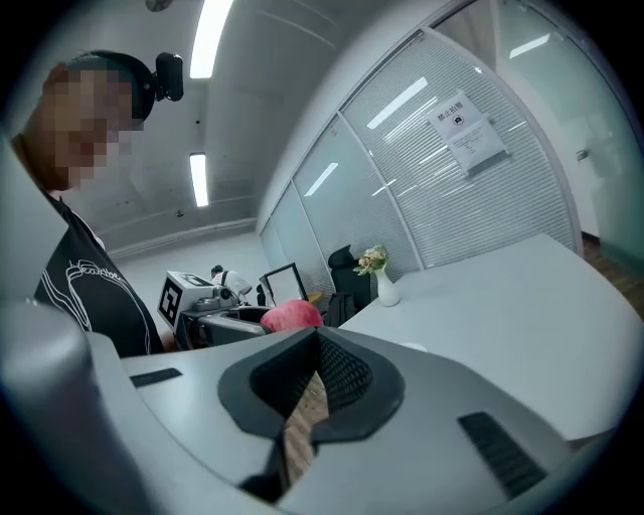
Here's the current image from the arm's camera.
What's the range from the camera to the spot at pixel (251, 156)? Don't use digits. two hundred seventy-seven centimetres
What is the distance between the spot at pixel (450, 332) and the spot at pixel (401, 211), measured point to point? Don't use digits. ninety-seven centimetres
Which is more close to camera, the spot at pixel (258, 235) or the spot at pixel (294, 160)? the spot at pixel (294, 160)
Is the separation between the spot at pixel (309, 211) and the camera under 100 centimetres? nope
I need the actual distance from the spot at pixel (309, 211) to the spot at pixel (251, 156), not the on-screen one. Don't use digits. two hundred seventeen centimetres
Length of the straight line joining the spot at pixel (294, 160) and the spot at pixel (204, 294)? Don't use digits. two hundred thirty centimetres
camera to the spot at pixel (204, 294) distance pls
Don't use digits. nineteen centimetres
